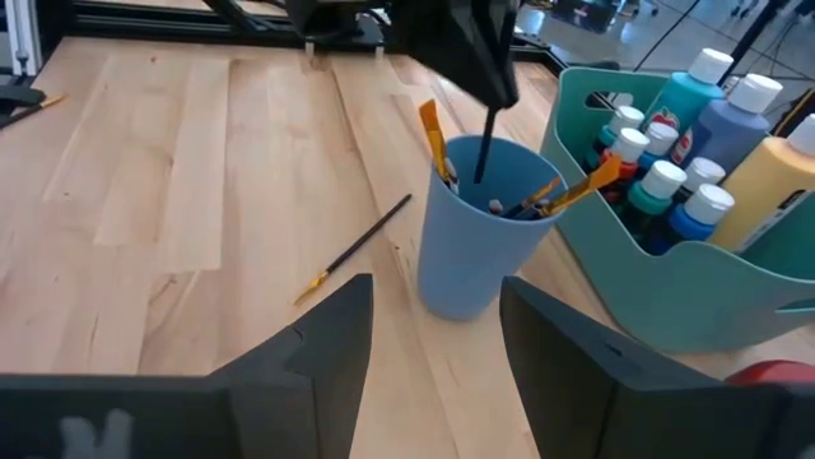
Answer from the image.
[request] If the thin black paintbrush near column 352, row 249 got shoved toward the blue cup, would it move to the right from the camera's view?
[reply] Yes.
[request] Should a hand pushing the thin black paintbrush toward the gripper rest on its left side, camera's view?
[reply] Yes.
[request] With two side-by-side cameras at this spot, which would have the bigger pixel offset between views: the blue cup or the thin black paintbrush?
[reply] The blue cup.
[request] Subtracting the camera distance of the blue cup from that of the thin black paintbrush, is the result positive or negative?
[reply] Positive.
